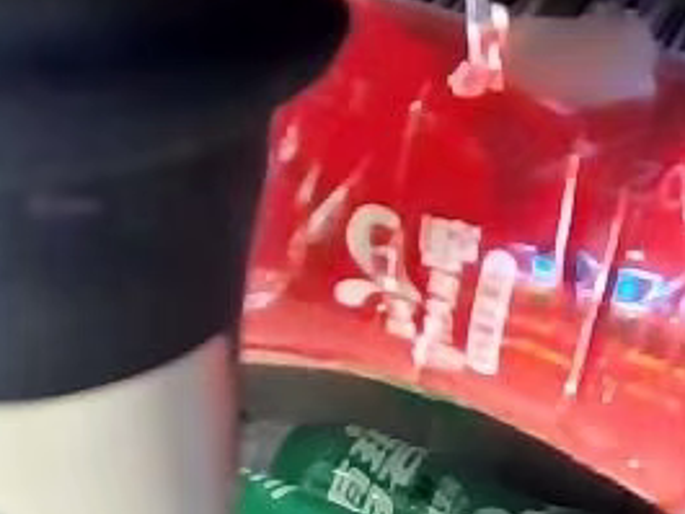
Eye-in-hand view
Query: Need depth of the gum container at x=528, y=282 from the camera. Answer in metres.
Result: ~0.089 metres
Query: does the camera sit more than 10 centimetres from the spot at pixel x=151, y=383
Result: no
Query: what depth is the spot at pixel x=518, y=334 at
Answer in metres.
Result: ~0.091 metres
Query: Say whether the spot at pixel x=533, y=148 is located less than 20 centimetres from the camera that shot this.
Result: yes
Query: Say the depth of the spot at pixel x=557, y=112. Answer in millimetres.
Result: ~88 millimetres
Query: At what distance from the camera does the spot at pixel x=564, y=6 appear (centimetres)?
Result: ~9.3 centimetres
